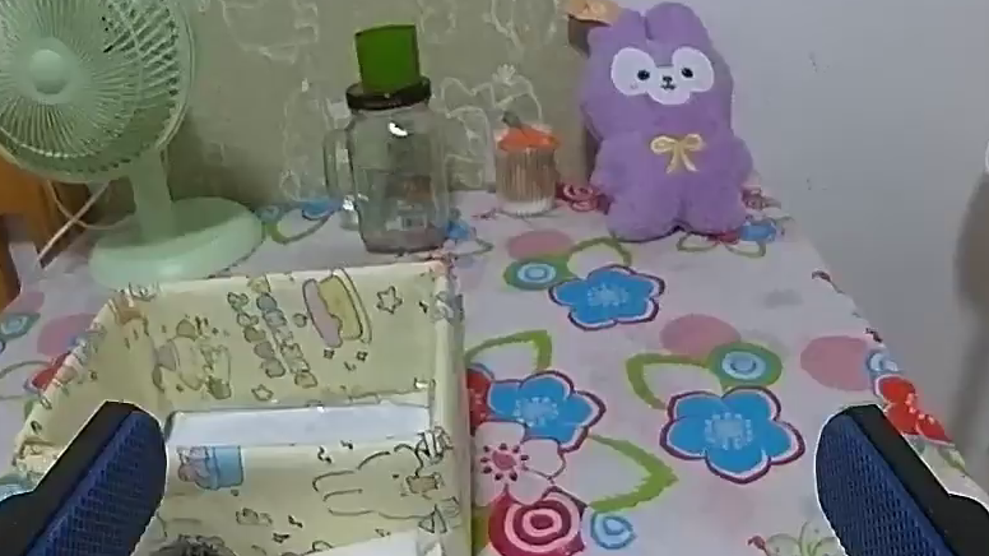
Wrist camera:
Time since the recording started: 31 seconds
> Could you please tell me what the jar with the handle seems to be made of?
Clear glass or plastic
> Find the depth of the small orange-lidded jar at (525, 172). Use millimeters. A rough figure will do.
694
> Say which is nearer to the lens: the yellow-green fabric box at (295, 398) or the purple plush rabbit at (669, 123).
yellow-green fabric box
> Give me the width of the purple plush rabbit at (669, 123), please. Use millimeters. A rough figure will do.
126
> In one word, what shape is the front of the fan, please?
Round
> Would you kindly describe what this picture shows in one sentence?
A purple plush toy, a small container with an orange top, a clear jar with a handle, a pale green fan and a yellow patterned box sit on a floral tablecloth, with two dark blue gripper fingers at the bottom edges.
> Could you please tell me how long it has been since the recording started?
It has been 31 seconds since the recording started.
> I'd like the distance from the camera to the green lid at (388, 58). Use millimeters. A rough figure will do.
614
